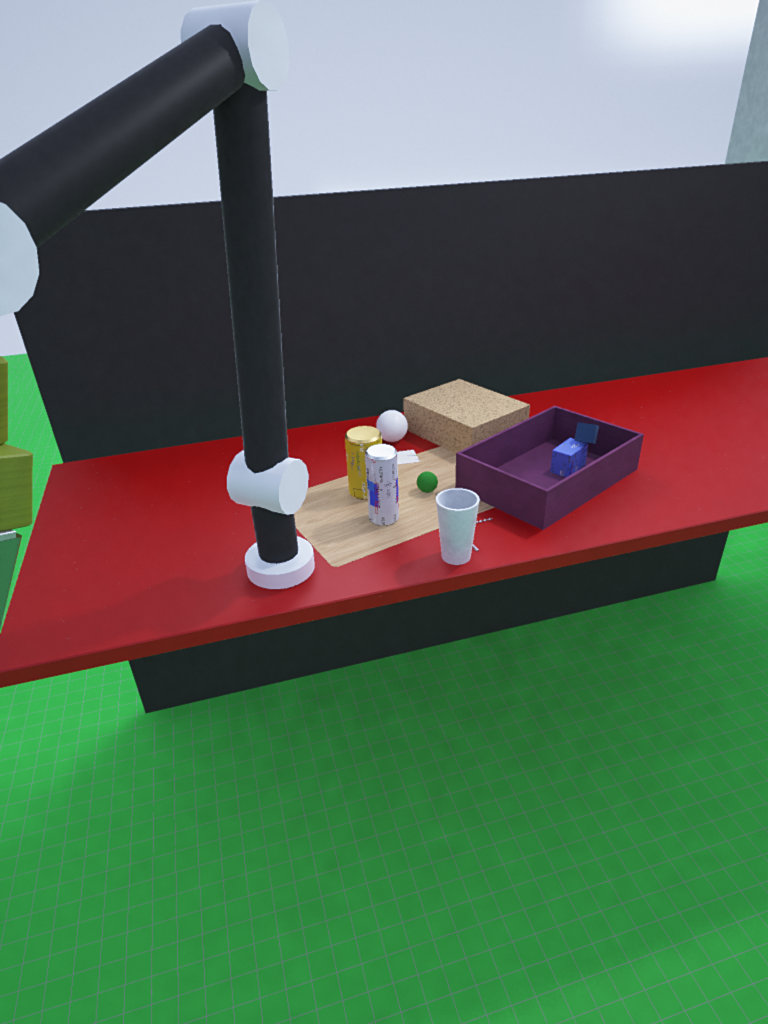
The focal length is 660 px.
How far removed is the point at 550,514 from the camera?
43.53 inches

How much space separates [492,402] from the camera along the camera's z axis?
1.394 meters

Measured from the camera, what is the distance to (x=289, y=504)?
0.938 m

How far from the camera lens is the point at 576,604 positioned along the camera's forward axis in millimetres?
2263

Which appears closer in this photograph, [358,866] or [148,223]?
[148,223]

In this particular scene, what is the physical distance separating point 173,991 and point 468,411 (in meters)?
1.330

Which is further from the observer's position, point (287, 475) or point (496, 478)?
point (496, 478)

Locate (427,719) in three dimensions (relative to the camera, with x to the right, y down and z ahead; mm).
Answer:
(126, 602, 1913)

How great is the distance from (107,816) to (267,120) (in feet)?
5.392

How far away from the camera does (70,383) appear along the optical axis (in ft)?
4.740

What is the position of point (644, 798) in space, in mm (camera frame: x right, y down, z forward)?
(661, 727, 1674)

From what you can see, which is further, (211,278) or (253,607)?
(211,278)

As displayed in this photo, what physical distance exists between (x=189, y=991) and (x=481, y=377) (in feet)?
5.008

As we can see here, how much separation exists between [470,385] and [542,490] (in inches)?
18.89

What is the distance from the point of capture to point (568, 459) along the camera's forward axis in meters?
1.232

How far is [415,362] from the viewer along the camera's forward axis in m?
1.648

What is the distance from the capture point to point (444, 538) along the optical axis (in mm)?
1015
